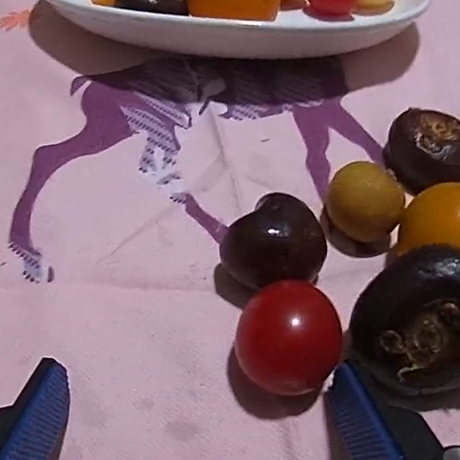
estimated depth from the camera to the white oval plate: 18.3 cm
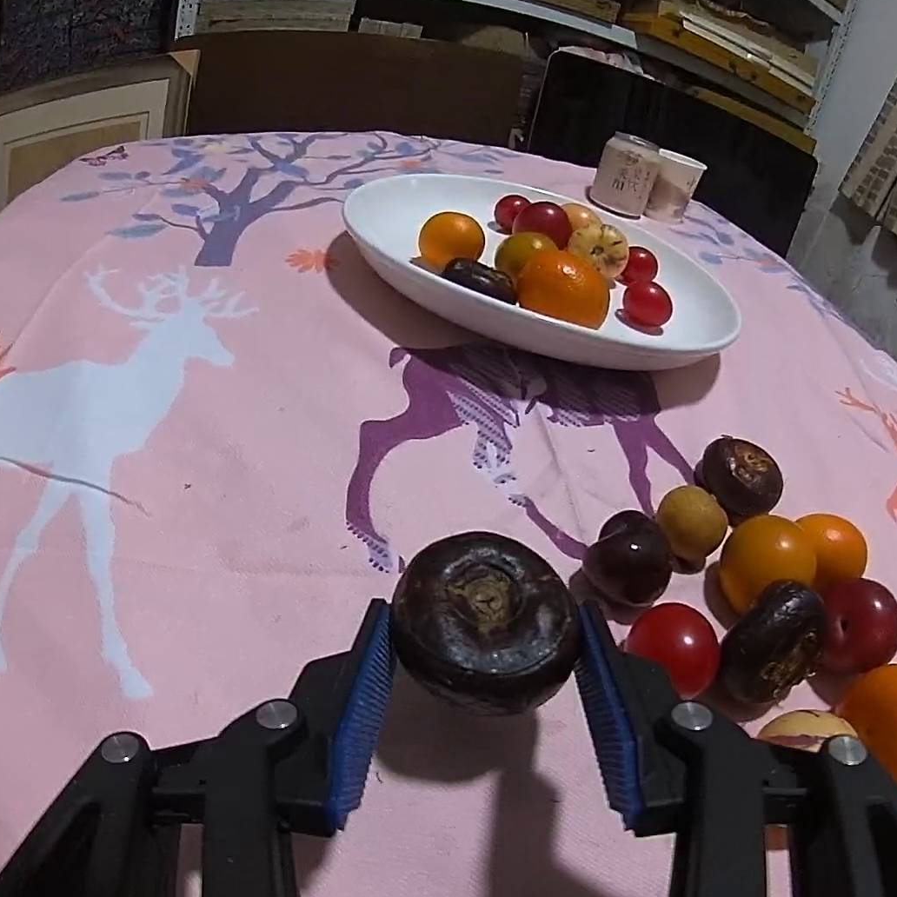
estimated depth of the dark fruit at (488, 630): 10.5 cm
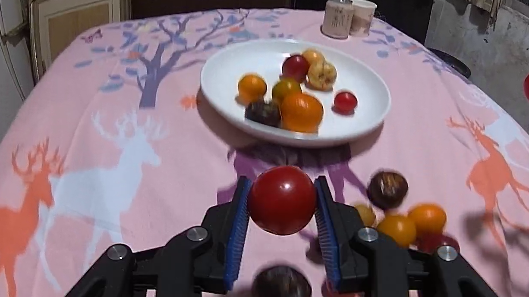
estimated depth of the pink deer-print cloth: 24.8 cm
